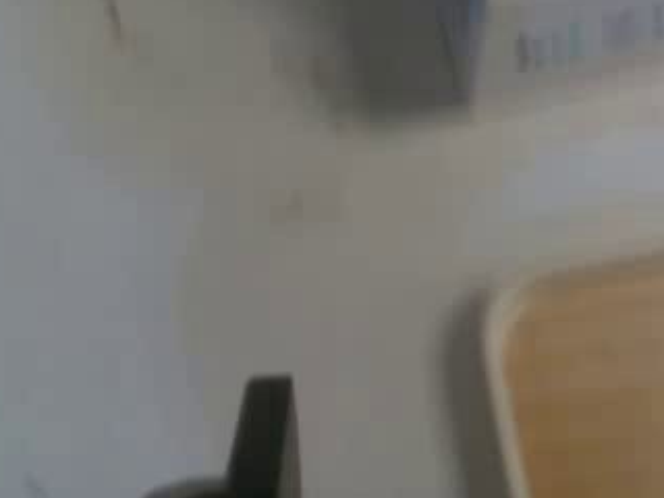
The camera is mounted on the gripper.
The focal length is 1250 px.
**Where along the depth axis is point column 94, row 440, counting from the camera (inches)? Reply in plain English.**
Point column 94, row 440 lies at roughly 13.5 inches from the camera.

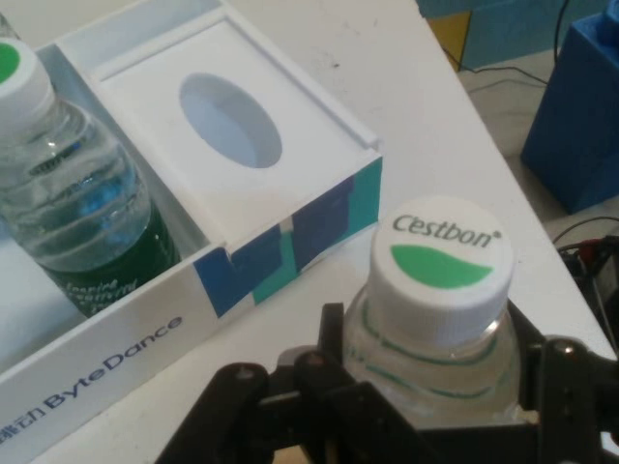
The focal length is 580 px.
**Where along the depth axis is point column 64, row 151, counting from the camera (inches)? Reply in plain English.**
Point column 64, row 151 lies at roughly 8.6 inches from the camera.

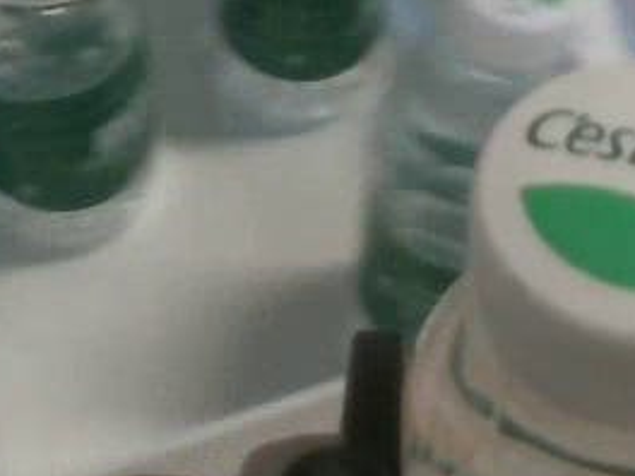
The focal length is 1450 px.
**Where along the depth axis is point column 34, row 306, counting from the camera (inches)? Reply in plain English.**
Point column 34, row 306 lies at roughly 19.4 inches from the camera.

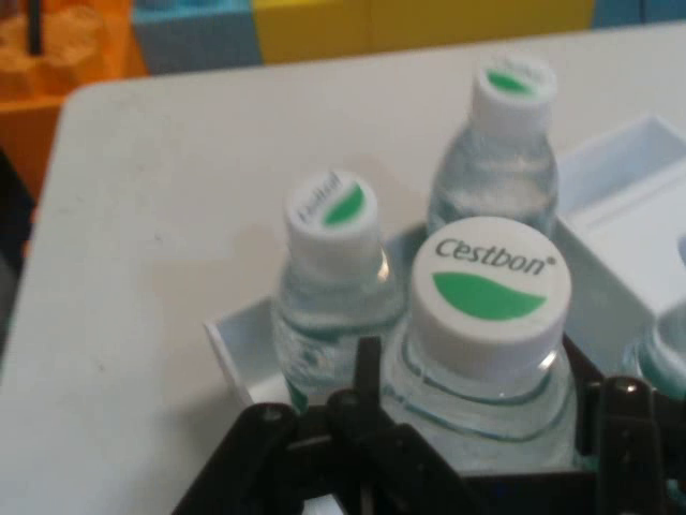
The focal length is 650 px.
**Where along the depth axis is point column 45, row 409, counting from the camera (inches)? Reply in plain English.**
Point column 45, row 409 lies at roughly 17.0 inches from the camera.

